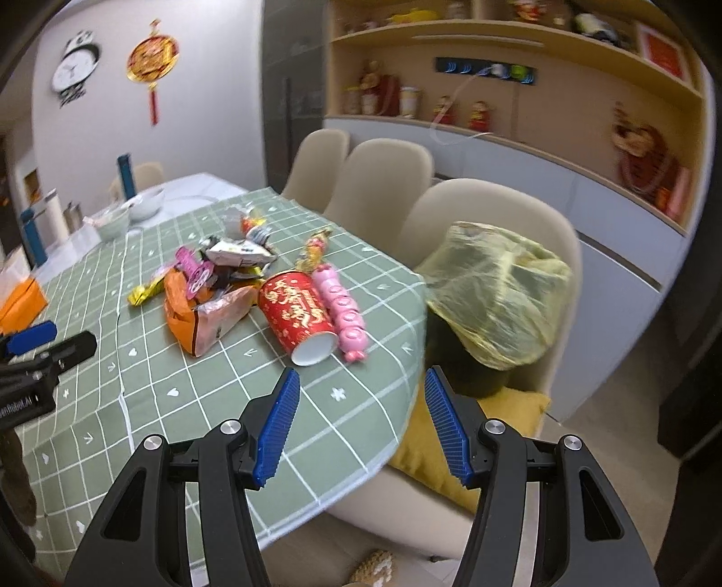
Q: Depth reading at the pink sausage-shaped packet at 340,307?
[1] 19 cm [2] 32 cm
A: [2] 32 cm
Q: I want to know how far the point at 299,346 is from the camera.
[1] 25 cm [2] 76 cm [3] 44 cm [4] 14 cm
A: [1] 25 cm
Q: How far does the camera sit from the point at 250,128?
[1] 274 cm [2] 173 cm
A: [2] 173 cm
